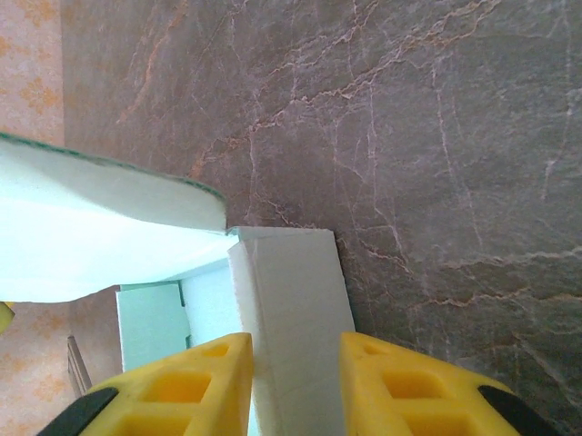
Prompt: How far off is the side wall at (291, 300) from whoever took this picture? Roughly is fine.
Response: 4 inches

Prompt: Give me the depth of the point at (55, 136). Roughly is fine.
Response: 25 inches

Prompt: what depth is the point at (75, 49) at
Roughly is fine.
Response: 20 inches

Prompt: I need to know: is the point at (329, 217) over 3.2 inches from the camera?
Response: Yes

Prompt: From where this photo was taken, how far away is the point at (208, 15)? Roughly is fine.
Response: 8 inches

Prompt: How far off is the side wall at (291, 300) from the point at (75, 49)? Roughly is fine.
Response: 23 inches

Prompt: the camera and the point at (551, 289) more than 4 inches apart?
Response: No

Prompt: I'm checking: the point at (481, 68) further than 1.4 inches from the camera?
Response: Yes

